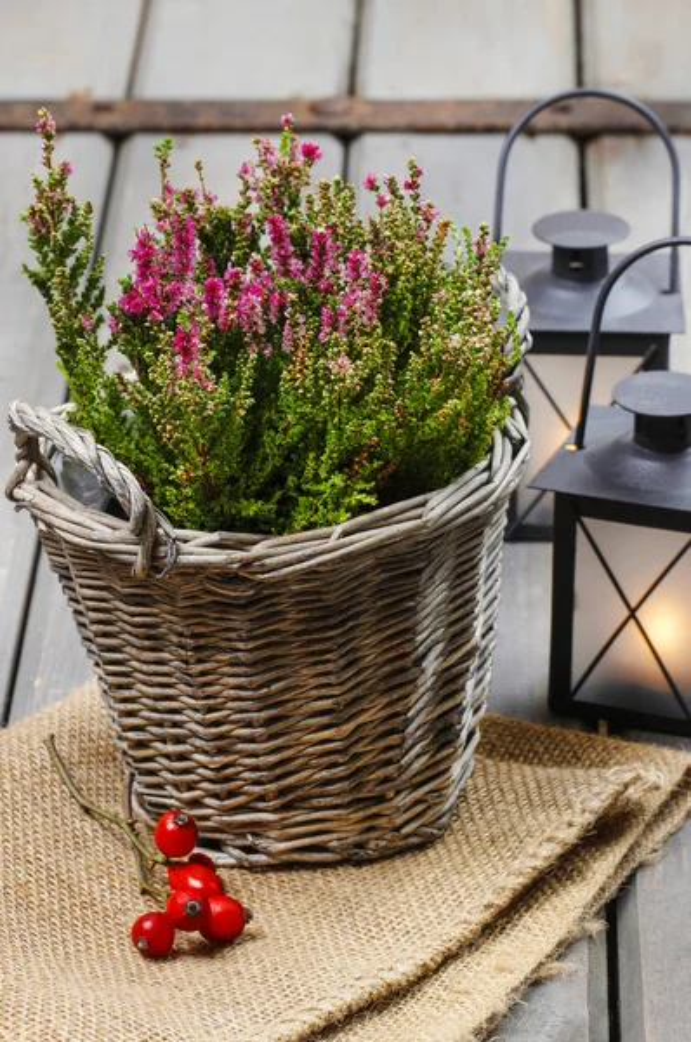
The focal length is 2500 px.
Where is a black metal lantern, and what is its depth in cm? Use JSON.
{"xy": [573, 308], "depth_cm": 121.8}
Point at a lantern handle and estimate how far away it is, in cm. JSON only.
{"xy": [605, 98], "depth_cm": 133.3}
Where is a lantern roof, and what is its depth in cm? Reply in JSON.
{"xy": [585, 275], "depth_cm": 123.1}
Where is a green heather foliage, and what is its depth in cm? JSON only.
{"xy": [276, 342], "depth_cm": 102.6}
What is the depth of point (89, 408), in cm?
102.2
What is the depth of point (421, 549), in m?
1.007
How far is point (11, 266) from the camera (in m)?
1.513
